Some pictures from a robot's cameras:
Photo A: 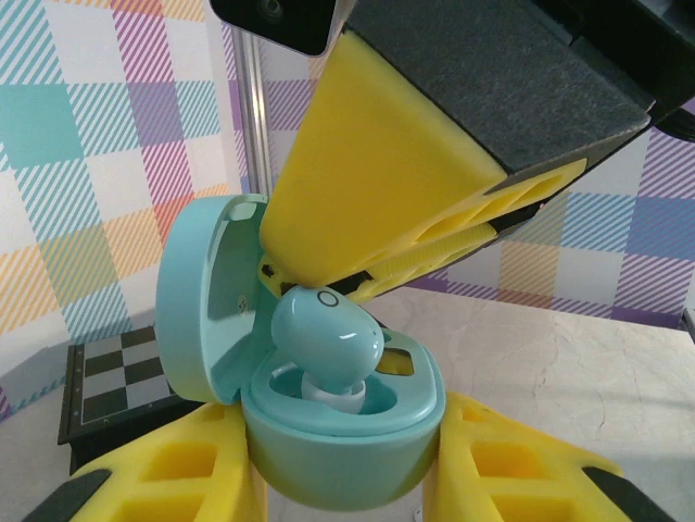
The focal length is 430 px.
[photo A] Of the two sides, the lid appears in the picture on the left.
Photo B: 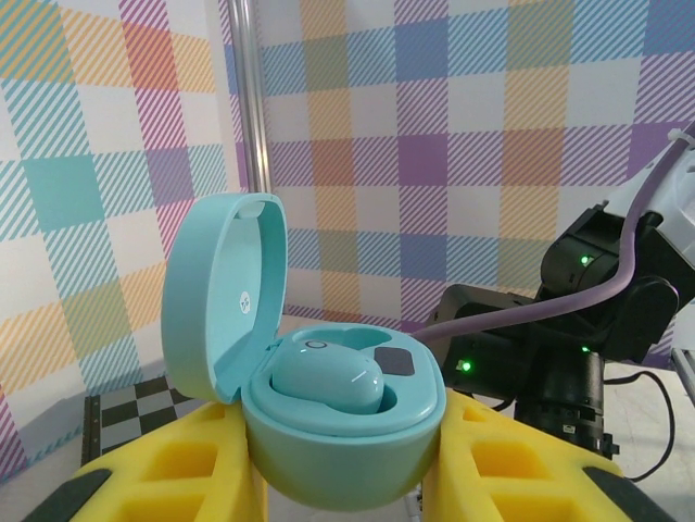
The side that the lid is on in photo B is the left.
